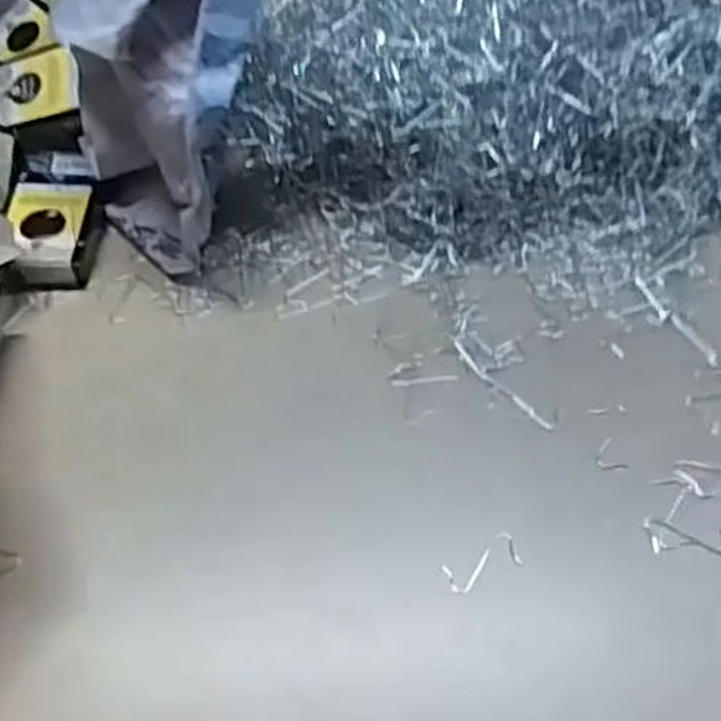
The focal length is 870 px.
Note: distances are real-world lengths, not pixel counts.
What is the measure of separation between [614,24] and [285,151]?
18.1cm

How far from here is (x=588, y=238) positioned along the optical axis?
49.1cm

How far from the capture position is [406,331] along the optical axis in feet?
1.520

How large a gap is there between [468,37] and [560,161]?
0.270 ft

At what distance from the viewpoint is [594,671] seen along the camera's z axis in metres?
0.356

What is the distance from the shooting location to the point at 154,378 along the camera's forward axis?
44.3 centimetres

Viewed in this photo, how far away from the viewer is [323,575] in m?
0.381

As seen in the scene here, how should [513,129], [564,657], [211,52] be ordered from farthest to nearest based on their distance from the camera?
[513,129] > [211,52] > [564,657]

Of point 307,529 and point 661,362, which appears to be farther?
point 661,362

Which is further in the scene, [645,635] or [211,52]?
[211,52]

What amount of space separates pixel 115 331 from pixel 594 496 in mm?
261

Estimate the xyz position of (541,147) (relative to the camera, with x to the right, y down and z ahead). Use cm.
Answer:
(9.5, -11.2, 47.5)

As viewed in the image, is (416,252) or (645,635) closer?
(645,635)

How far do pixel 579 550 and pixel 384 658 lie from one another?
0.325 feet

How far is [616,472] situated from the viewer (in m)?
0.409

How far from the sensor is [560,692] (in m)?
0.352

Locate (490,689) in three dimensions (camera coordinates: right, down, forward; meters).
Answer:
(0.053, 0.134, 0.352)

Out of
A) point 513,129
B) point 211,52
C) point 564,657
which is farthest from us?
point 513,129

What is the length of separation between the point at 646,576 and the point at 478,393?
11.6 cm

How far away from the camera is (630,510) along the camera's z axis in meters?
0.396

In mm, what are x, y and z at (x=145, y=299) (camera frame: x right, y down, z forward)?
(-121, -34, 487)

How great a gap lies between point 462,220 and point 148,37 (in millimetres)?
188

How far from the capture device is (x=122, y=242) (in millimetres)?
517
